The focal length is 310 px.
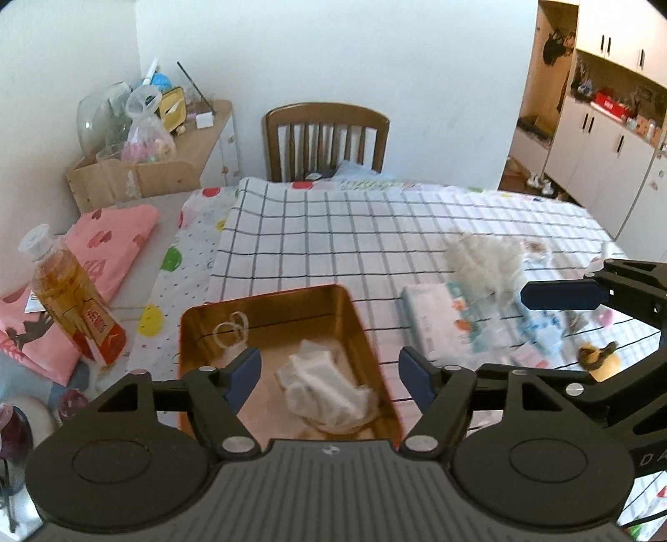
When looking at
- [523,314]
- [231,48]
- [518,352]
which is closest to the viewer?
[518,352]

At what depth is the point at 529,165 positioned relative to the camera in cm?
244.9

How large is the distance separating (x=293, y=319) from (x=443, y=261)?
0.836 feet

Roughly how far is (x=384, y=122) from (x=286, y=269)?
80.2 centimetres

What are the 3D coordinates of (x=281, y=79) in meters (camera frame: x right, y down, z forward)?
(-0.180, -0.735, 0.975)

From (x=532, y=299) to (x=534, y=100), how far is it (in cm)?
340.1

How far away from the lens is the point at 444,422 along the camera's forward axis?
0.221 feet

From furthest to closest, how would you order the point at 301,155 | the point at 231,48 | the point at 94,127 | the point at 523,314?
the point at 301,155 > the point at 231,48 > the point at 94,127 > the point at 523,314

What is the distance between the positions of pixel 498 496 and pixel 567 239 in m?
0.712

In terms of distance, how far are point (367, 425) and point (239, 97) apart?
3.807ft

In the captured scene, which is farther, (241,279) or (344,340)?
(241,279)

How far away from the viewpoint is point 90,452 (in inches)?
1.68

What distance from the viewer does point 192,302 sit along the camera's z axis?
393mm

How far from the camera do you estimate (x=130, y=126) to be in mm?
550

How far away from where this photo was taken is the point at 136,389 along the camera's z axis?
0.081 meters

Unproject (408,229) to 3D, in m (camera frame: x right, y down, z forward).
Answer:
(0.133, -0.084, 0.518)

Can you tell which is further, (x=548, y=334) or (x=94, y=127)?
(x=94, y=127)

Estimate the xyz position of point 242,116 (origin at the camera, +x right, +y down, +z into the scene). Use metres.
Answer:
(-0.337, -0.625, 1.057)

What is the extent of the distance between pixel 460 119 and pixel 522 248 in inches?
38.40

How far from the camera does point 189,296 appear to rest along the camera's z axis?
0.400 meters

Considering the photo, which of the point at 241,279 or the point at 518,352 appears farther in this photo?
the point at 241,279

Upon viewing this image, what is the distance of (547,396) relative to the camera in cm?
7.0

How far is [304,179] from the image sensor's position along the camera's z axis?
118.6 centimetres
